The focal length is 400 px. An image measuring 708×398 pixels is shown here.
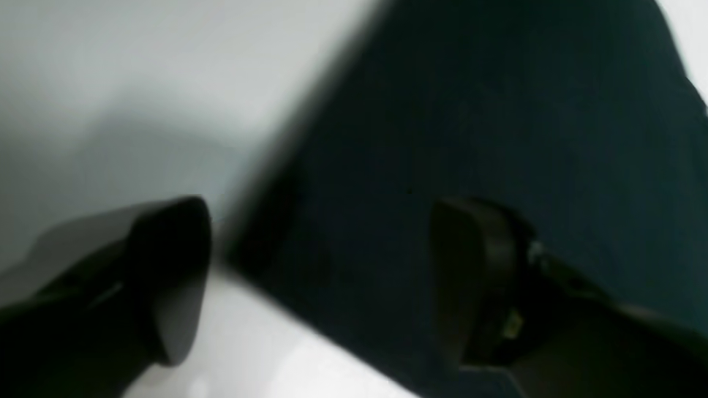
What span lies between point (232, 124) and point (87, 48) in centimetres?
3.9

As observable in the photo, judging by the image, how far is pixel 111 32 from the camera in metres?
0.10

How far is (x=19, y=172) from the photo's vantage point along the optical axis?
0.274 feet

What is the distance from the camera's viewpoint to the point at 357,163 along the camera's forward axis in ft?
0.47

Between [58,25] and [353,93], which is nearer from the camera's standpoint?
[58,25]

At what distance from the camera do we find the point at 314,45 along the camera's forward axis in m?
0.14

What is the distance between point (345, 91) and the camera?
0.470 ft

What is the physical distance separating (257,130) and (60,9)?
0.179ft

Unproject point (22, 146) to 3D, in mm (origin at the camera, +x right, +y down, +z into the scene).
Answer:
(-74, -12, 84)

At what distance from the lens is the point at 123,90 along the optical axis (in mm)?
98

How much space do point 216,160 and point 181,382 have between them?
59 mm

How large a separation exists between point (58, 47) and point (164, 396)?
88mm

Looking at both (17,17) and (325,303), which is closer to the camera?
(17,17)

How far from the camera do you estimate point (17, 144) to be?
8.4 centimetres

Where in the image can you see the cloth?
[508,107]

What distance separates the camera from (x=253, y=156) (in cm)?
11.8

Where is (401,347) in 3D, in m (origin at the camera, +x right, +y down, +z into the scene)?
(0.017, 0.053, 0.141)
